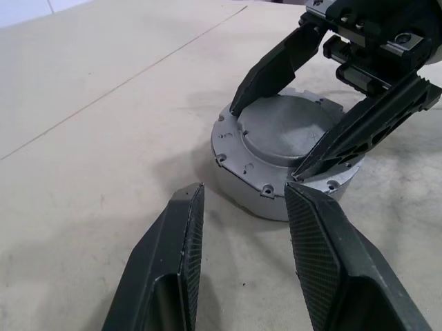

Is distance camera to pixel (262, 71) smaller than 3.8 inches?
No
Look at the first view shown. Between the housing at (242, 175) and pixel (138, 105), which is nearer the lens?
The housing at (242, 175)
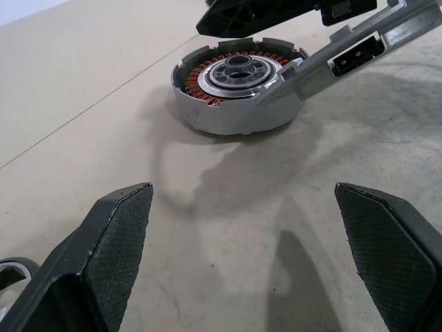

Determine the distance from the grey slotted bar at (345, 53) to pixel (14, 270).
6.9 inches
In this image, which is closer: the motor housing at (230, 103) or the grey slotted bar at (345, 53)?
The grey slotted bar
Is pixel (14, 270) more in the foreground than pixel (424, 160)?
Yes
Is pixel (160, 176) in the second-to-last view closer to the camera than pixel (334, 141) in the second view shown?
No
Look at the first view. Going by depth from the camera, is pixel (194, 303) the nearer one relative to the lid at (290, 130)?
Yes
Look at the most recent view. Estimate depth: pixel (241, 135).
7.2 inches
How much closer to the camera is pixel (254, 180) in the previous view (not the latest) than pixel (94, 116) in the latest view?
3.1 inches
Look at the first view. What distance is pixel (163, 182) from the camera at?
7.5 inches
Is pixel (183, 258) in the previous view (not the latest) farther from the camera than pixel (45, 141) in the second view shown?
No
